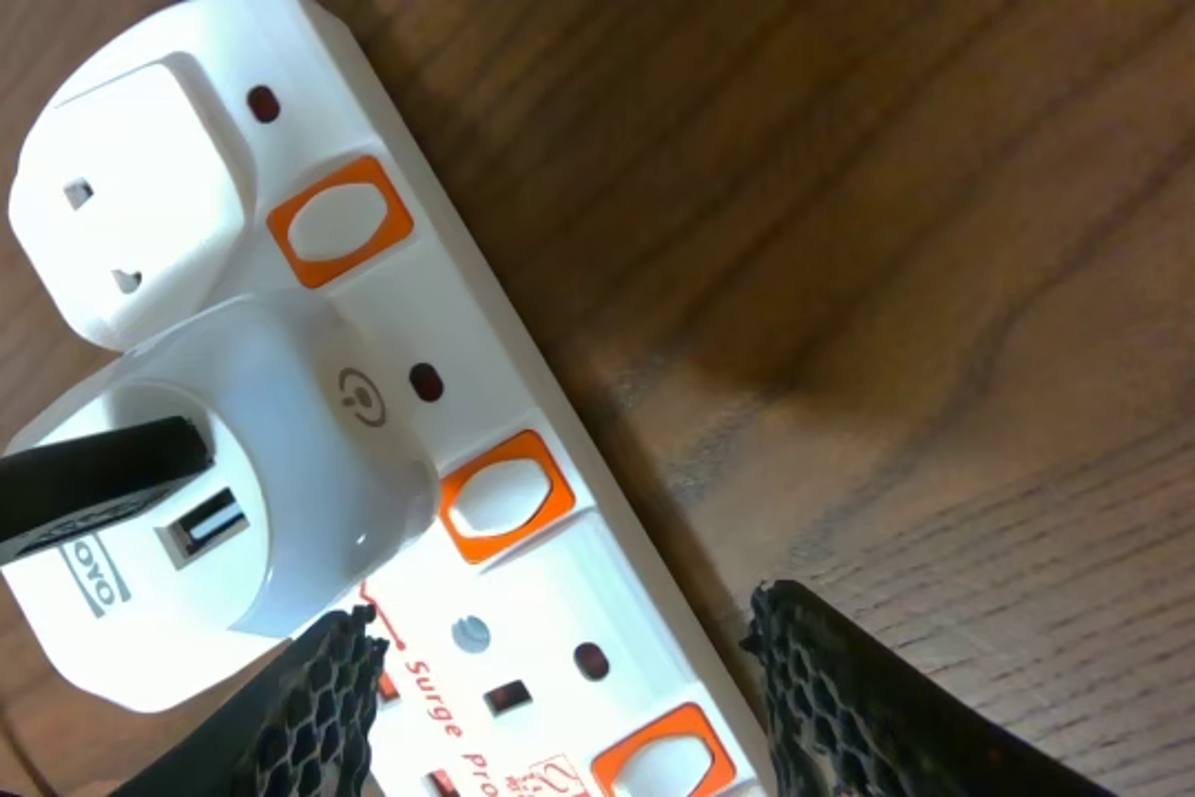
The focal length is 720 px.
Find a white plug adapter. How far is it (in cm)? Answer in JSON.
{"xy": [251, 550], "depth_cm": 9.3}
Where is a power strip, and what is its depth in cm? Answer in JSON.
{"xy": [222, 133], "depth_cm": 11.9}
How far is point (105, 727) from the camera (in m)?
0.187
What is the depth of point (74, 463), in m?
0.076
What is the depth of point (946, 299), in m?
0.117
